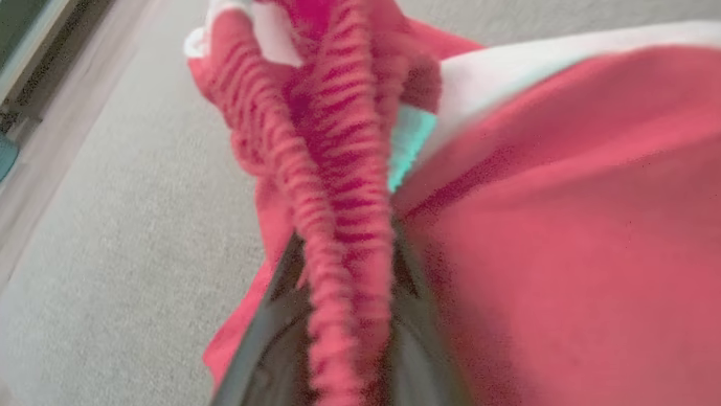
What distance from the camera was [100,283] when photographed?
1.073 ft

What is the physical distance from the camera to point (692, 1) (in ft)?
0.53

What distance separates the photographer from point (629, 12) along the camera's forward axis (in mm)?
173

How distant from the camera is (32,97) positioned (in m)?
2.05

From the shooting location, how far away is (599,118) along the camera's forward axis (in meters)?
0.12

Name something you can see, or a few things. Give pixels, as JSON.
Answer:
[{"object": "elastic waistband", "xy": [320, 182]}]

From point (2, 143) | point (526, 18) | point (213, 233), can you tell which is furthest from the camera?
point (2, 143)

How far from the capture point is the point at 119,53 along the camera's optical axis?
1.71m

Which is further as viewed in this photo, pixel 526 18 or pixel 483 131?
pixel 526 18

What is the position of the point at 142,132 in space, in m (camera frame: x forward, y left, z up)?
(0.382, 0.165, 0.053)

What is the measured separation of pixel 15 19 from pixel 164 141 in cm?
202.0

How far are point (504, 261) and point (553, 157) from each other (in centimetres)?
2.6

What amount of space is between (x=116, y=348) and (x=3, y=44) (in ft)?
6.86

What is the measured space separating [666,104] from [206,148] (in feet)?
0.82

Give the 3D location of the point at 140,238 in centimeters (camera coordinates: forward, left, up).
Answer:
(31.6, 13.6, -2.2)

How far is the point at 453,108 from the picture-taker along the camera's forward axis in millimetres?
124

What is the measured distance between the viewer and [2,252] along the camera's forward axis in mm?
1537
